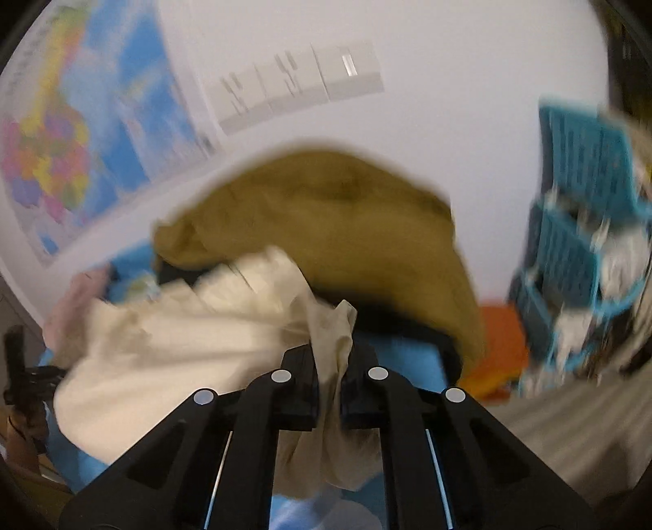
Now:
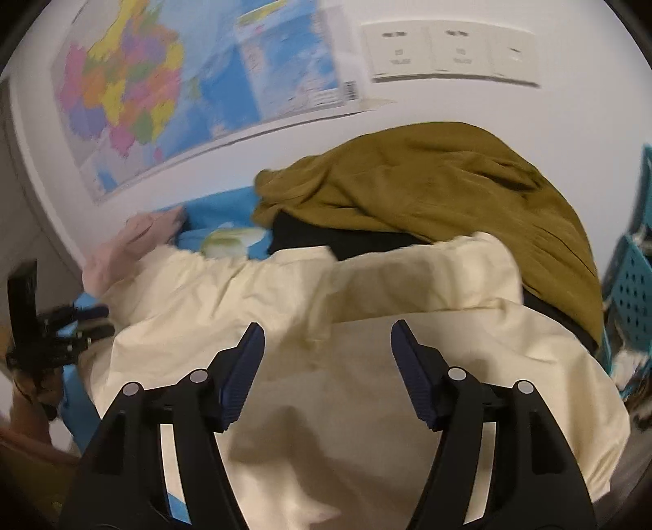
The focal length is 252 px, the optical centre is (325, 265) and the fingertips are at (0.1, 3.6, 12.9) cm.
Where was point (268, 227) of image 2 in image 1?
[161, 273]
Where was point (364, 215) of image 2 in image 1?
[209, 254]
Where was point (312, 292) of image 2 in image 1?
[171, 323]
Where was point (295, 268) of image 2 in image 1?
[161, 306]
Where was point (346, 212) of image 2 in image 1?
[201, 254]
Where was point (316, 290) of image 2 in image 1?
[172, 321]
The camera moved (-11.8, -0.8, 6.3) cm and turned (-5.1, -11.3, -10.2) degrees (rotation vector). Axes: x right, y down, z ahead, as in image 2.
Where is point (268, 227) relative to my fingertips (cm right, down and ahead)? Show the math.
In image 1: (161, 273)
Lens distortion: too large to triangulate
Depth: about 34.2 cm
Right of the camera: about -8.0 cm
Down from the camera: about -5.4 cm
Offset = (right, down, depth) - fingertips = (-8.0, -5.4, 34.2) - (0.1, 3.6, 12.9) = (-8.1, -9.0, 21.3) cm
Between the fingers? no
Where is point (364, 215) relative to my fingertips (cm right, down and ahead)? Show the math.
In image 1: (209, 254)
Lens distortion: too large to triangulate
Depth: about 25.1 cm
Right of the camera = (x - centre x) * depth / focal length = (364 - 325) * 25.1 / 252 = 3.9 cm
Down from the camera = (y - centre y) * depth / focal length = (215 - 265) * 25.1 / 252 = -5.0 cm
Offset = (right, down, depth) - fingertips = (3.9, -5.0, 25.1) - (0.1, 3.6, 12.9) = (3.8, -8.6, 12.2) cm
Between the fingers? no
